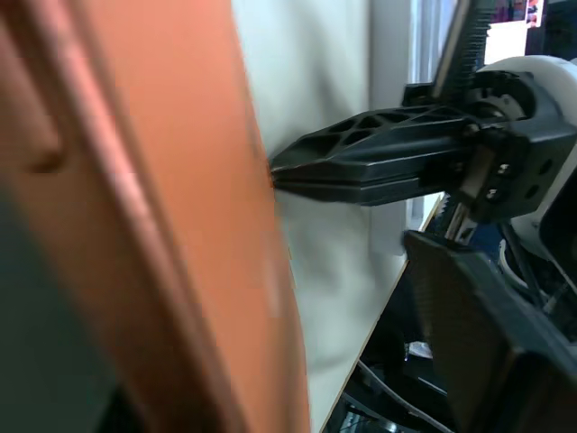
Measured from the camera, the point at (196, 360) is 7 centimetres away.
In camera coordinates, the point at (453, 149) has a depth of 12 centimetres.
Taking depth into account, the point at (453, 149) and the point at (162, 328) are 11 centimetres apart.
Between the point at (165, 306) and the point at (571, 150), the distance is 13 centimetres.
Along the camera's viewing axis, the point at (571, 150) is 12 centimetres out.
A straight line from the point at (196, 360) to the point at (375, 174) would be 7 centimetres long.
The estimated depth of the point at (380, 50) from the camera is 17 centimetres.
